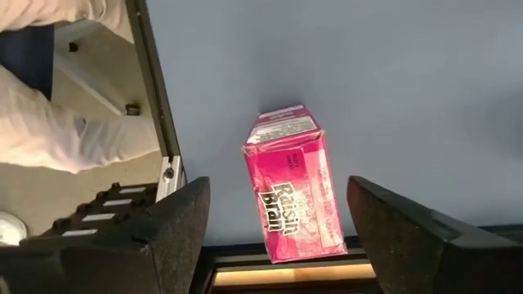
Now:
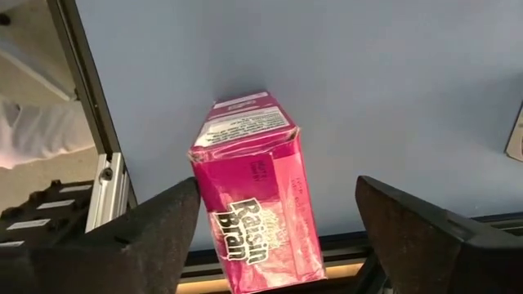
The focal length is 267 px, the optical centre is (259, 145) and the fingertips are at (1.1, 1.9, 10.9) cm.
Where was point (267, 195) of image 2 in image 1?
[299, 180]
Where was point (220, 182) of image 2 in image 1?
[265, 169]
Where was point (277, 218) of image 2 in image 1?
[306, 199]
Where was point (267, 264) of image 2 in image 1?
[298, 235]
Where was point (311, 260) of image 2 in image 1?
[334, 235]
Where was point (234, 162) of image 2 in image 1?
[275, 155]
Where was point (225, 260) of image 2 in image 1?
[267, 231]
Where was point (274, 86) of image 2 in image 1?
[308, 100]
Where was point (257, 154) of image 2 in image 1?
[292, 149]
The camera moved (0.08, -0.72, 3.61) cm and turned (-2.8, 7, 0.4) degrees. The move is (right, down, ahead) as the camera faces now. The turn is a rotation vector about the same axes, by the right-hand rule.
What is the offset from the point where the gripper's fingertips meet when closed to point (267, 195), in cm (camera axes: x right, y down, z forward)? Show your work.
Match in image 1: (299, 180)
Lens distortion: small
Without the rotation = (299, 180) rotated by (2.8, -7, -0.4) degrees = (266, 166)
Disparity in y = 166 − 195 = -29 px
Pixels from centre = 166 − 145 = 21 px
Depth = (focal length × move down − pixels from centre × move ahead) / disparity = (267 × (-0.72) − 21 × 3.61) / (-29) = (-192.24 − 75.81) / (-29) = -268.05 / (-29) = 9.2 cm
Right of the camera = (x − centre x) × depth / focal length = (267 − 259) × 9.2 / 267 = 0.3 cm
Down from the camera = (y − centre y) × depth / focal length = (195 − 145) × 9.2 / 267 = 1.7 cm
From the fingertips = (right, down, depth) − fingertips = (0.3, 1.7, 9.2) − (1.1, 1.9, 10.9) = (-0.8, -0.2, -1.7) cm
If I closed now, would that point be between the fingertips? yes
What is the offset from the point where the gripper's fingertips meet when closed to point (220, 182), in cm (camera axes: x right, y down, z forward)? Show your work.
Match in image 1: (265, 169)
Lens distortion: small
Without the rotation = (265, 169) rotated by (2.8, -7, -0.4) degrees = (232, 156)
Disparity in y = 156 − 182 = -26 px
Pixels from centre = 156 − 145 = 11 px
Depth = (focal length × move down − pixels from centre × move ahead) / disparity = (267 × (-0.72) − 11 × 3.61) / (-26) = (-192.24 − 39.71) / (-26) = -231.95 / (-26) = 8.9 cm
Right of the camera = (x − centre x) × depth / focal length = (220 − 259) × 8.9 / 267 = -1.3 cm
Down from the camera = (y − centre y) × depth / focal length = (182 − 145) × 8.9 / 267 = 1.2 cm
From the fingertips = (right, down, depth) − fingertips = (-1.3, 1.2, 8.9) − (1.1, 1.9, 10.9) = (-2.4, -0.7, -2.0) cm
If I closed now, would that point be between the fingertips? maybe
